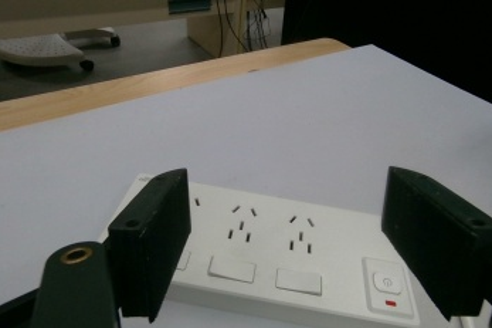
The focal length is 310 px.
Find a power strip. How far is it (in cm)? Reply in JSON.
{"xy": [288, 260], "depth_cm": 20.8}
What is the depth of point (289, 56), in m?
0.54
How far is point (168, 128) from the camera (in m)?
0.34
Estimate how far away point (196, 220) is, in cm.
22.3
